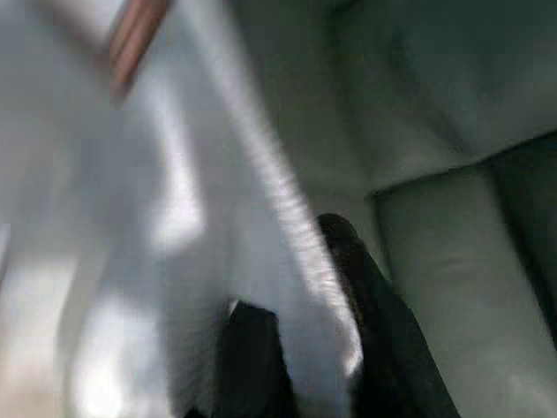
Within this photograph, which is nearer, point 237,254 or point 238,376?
point 238,376

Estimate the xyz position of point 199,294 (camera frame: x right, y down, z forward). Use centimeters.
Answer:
(-1.7, 1.8, 7.6)

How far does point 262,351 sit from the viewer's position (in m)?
0.062

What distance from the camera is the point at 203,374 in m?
0.069

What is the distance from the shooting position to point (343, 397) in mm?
62

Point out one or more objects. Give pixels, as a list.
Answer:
- cloth (260, 218)

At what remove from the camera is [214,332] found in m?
0.071

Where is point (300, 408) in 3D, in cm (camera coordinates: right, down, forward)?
(0.4, 3.6, 6.4)

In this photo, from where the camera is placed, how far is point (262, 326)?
2.58 inches

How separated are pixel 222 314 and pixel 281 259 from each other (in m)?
0.017

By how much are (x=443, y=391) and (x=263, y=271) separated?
0.039 metres

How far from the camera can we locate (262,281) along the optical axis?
7.2 cm

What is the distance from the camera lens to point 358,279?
67mm

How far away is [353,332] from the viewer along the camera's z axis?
0.061 m

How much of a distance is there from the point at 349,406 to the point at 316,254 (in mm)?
27
